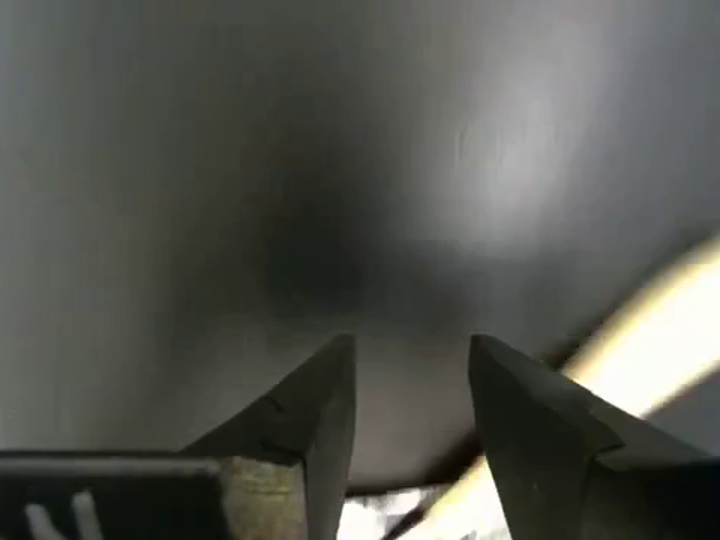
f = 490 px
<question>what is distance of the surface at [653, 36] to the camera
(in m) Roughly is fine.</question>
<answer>0.11</answer>
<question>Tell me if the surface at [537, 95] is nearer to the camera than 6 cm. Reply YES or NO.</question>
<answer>NO.</answer>
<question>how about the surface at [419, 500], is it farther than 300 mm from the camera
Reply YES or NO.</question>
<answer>NO.</answer>
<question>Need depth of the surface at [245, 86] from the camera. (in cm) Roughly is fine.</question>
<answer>11</answer>
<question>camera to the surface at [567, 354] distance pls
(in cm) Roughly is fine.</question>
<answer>13</answer>
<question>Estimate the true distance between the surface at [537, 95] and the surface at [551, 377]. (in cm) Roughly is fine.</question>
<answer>7</answer>
